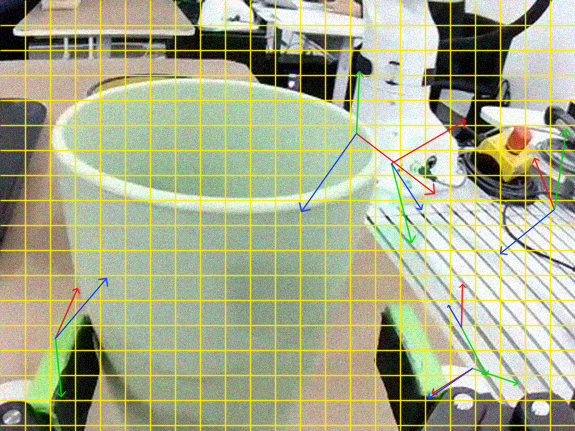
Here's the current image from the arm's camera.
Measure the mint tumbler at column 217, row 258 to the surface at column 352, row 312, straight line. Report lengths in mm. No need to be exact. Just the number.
242

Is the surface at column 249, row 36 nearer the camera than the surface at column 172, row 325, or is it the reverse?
surface at column 172, row 325

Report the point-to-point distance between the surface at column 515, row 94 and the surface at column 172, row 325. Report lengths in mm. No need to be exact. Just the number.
3111

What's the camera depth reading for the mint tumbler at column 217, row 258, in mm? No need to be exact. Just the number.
96

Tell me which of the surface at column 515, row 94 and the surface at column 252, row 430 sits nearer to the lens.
surface at column 252, row 430

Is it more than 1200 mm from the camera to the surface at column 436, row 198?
nope

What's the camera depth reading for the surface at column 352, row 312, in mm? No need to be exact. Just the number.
325

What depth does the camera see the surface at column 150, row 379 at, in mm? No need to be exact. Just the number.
119

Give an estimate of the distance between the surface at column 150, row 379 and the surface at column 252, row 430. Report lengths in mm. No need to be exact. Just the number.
36

